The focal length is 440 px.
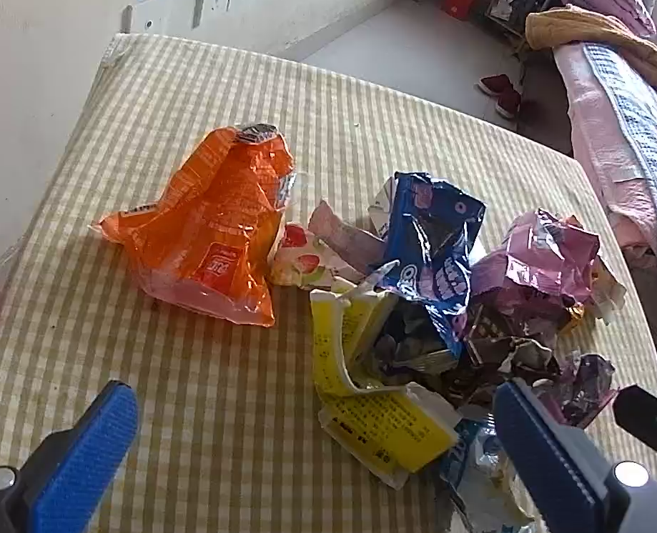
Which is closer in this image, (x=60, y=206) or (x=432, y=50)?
(x=60, y=206)

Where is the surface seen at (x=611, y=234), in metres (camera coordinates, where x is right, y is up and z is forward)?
(0.327, 0.035, 0.431)

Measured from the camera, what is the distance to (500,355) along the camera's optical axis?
0.192 m

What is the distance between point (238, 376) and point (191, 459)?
0.051 m

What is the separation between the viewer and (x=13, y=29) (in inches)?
13.50

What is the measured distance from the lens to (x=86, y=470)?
0.076m

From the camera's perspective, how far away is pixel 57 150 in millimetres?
548

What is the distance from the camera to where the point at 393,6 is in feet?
5.954

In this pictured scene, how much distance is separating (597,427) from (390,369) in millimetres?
203

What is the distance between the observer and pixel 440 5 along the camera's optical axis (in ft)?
6.752

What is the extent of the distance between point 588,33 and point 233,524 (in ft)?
5.061

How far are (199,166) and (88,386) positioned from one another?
13.1 centimetres

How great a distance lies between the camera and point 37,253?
214 millimetres

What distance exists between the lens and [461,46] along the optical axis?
1.805m

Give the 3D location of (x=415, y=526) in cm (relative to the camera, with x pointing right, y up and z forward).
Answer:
(4.7, -13.9, 20.3)

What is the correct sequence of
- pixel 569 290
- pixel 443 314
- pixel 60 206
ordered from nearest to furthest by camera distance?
pixel 443 314
pixel 60 206
pixel 569 290

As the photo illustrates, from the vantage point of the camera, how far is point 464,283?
8.21 inches

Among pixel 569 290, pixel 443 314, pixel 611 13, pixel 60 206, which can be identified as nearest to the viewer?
pixel 443 314

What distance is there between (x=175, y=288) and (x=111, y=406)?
12.3cm

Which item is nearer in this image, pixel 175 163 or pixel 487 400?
pixel 487 400

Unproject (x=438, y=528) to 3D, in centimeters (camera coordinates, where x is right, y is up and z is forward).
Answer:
(6.1, -14.3, 20.4)

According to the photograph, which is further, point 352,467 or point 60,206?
point 60,206

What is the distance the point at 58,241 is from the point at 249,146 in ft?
0.413
